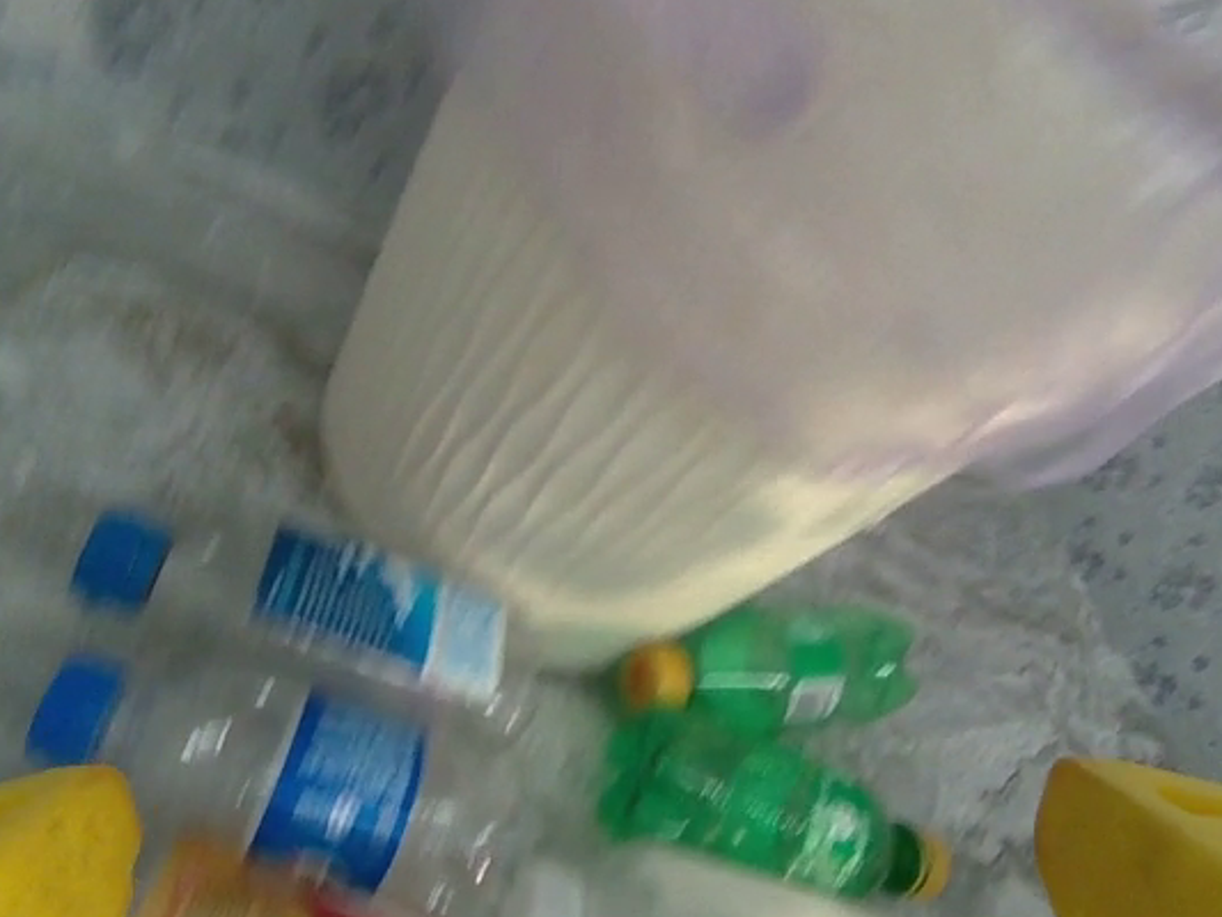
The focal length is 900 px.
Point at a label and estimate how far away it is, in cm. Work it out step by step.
Pixel: (340, 590)
Endpoints: (265, 568), (500, 654)
Size in pixels = √((500 − 265)² + (654 − 568)²) = 250 px
True size ≈ 8.8 cm
Distance = focal length × true size / size in pixels = 900 × 8.8 / 250 = 31.7 cm
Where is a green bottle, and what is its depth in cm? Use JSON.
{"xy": [764, 670], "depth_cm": 39.1}
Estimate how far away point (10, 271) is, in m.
0.37
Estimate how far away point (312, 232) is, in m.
0.48
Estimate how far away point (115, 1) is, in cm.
43.6
